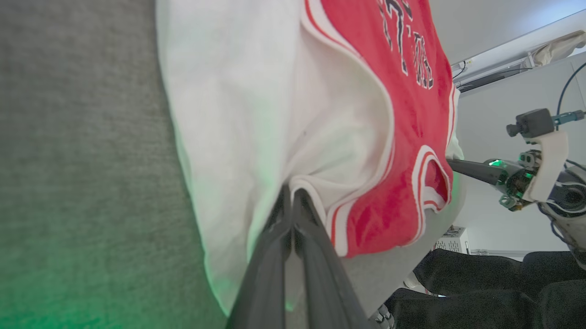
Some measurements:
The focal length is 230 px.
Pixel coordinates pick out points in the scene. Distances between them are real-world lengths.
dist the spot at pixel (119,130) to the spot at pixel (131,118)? 0.2 inches
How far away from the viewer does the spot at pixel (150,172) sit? 2.5 inches
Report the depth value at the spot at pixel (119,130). 2.2 inches
